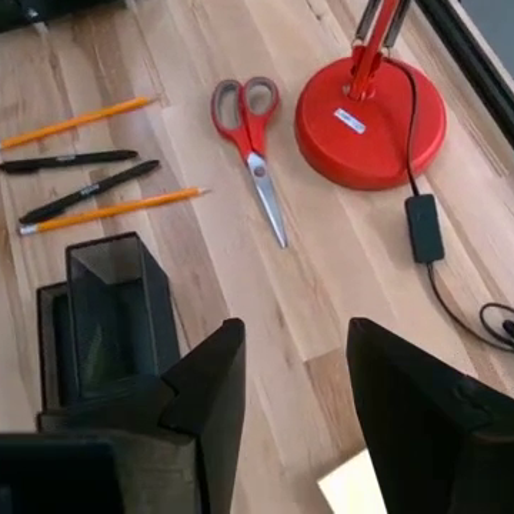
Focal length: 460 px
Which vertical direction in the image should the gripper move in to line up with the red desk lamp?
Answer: Up
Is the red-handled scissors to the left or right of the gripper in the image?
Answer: Left
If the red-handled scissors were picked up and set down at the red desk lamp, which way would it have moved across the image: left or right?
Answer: Right
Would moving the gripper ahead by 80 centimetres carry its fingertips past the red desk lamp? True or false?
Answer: True
